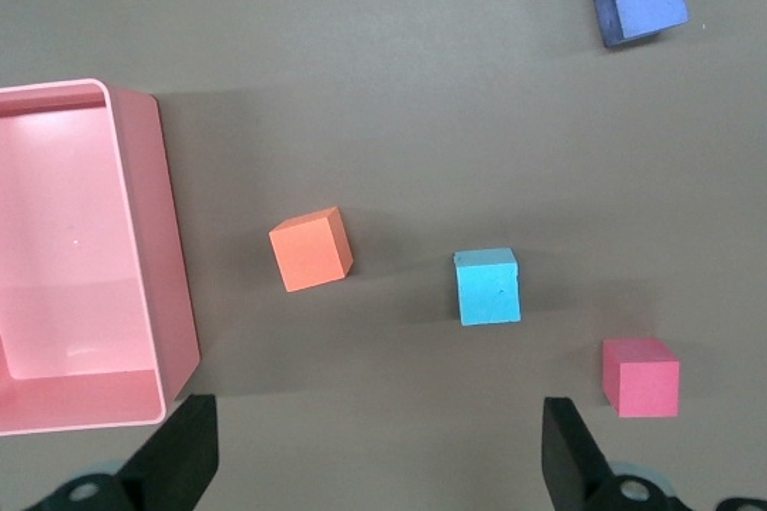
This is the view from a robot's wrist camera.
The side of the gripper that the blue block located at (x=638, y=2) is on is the right.
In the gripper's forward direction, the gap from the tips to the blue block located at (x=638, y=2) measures 13 inches.
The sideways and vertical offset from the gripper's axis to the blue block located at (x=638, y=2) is 8 inches to the right and 8 inches up.
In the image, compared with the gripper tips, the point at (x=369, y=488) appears lower.
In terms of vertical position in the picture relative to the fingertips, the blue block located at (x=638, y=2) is further up.
